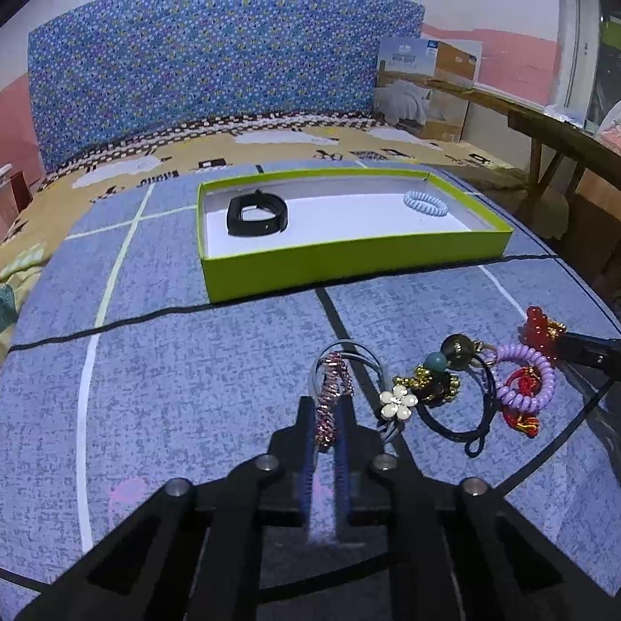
the white flower clip width across	1.6 centimetres
viewer distance to the green tray	19.8 centimetres
far object the blue table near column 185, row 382 vs the yellow patterned cover	the yellow patterned cover
front-most of the white flower clip, the cardboard box	the white flower clip
real distance the green tray near column 352, row 268 to the white flower clip near column 398, row 402	10.5 centimetres
distance from the yellow patterned cover near column 281, row 148 to the blue table	78.3 centimetres
